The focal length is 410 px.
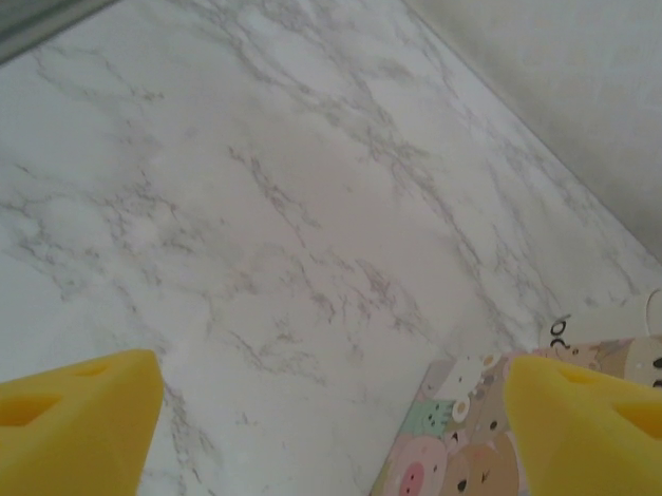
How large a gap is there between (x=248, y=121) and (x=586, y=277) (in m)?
0.435

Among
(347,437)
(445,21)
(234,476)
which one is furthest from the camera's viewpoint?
(445,21)

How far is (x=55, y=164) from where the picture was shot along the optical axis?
0.879 feet

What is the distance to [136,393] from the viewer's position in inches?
3.32

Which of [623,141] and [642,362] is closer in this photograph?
[642,362]

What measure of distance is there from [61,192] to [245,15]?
23.6 cm

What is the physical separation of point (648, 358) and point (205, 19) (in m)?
0.402

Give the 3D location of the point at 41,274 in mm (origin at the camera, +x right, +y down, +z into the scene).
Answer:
(-175, 16, 246)

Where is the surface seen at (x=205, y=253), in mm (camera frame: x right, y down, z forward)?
(-90, 4, 296)

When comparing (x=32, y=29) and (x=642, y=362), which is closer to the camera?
(x=642, y=362)

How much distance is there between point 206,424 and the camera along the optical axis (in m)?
0.262

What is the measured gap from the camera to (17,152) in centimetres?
26.0

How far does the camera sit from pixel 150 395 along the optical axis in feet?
0.297

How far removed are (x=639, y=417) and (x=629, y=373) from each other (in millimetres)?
170

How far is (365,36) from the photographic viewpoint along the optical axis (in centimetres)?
45.0

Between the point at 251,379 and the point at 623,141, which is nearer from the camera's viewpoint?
the point at 251,379

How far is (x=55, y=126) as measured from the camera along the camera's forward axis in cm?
27.5

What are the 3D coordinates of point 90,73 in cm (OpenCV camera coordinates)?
(-17.6, -12.8, 29.7)

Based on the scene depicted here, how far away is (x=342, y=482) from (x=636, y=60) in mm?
528

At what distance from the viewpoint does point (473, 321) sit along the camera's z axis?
394 mm

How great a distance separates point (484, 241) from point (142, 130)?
0.340 m

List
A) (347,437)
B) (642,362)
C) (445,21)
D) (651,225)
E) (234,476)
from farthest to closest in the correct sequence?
(651,225) > (445,21) > (347,437) > (234,476) > (642,362)

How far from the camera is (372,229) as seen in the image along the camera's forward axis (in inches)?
14.63
